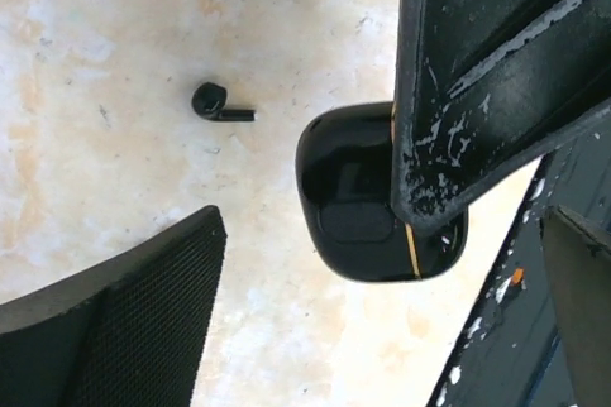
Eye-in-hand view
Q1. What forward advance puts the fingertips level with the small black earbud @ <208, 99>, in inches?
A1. roughly 4.1 in

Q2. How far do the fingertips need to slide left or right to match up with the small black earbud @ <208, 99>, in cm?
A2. left by 8.4 cm

